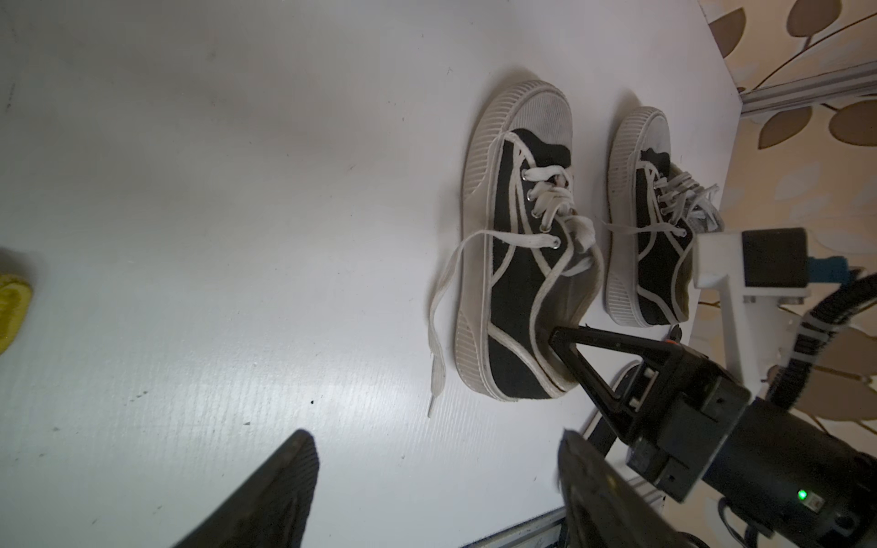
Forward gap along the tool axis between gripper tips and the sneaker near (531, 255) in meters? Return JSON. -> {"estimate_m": 0.133}
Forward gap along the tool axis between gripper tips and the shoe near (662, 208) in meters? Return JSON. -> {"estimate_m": 0.280}
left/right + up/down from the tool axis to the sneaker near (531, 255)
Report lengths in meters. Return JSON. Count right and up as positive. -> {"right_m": 0.066, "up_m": 0.002}
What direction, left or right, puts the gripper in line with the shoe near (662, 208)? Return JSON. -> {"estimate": "right"}
